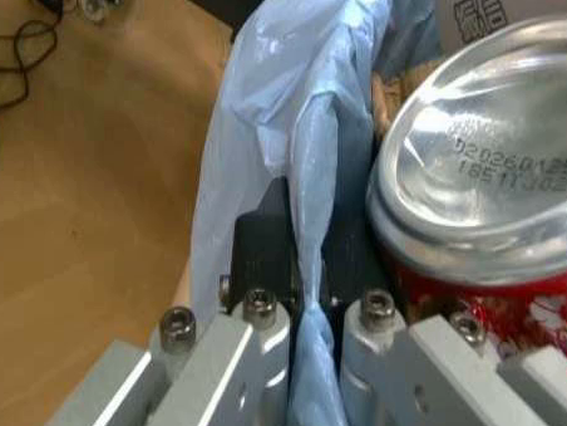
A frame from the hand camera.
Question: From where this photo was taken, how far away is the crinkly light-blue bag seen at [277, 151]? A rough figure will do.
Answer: 12 cm.

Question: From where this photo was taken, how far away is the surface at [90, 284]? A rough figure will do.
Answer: 87 cm.

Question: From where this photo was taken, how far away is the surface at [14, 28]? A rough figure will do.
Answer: 106 cm.

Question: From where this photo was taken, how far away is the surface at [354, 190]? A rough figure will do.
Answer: 12 cm.

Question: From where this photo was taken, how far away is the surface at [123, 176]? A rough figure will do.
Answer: 104 cm.

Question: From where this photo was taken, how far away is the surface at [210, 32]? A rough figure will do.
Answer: 153 cm.

